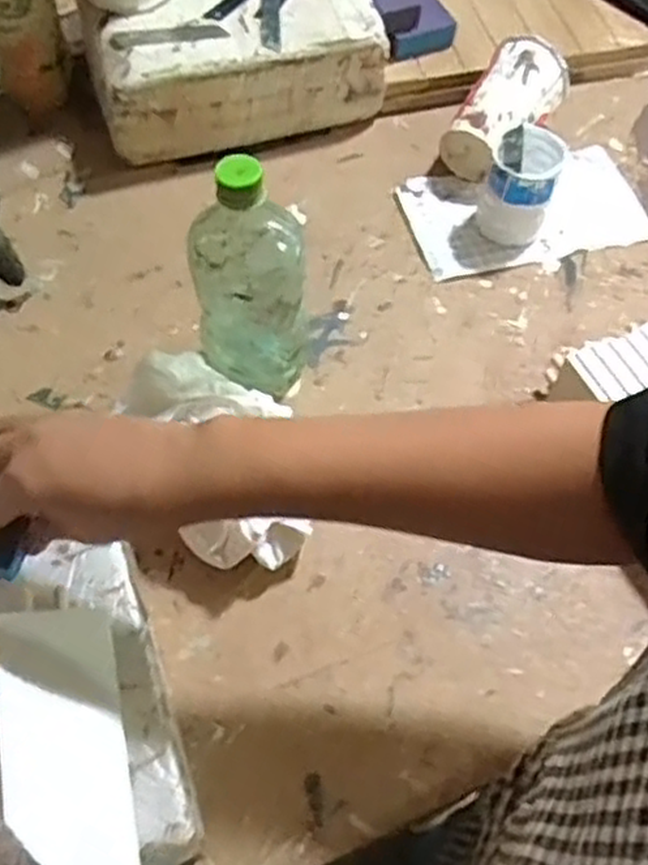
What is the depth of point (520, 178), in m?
0.731
